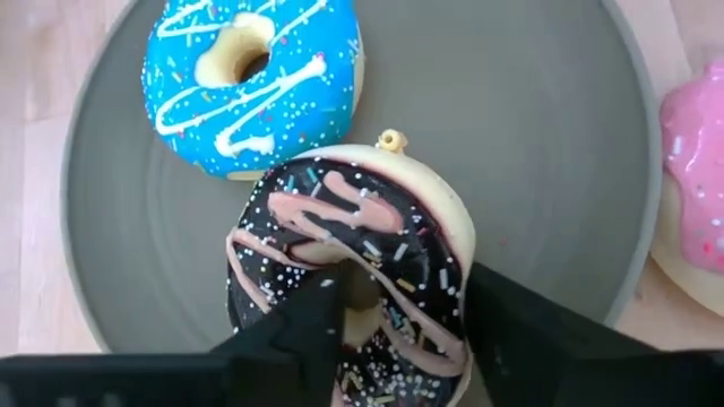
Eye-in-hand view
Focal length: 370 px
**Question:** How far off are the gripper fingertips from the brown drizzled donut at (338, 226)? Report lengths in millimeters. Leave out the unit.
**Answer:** 31

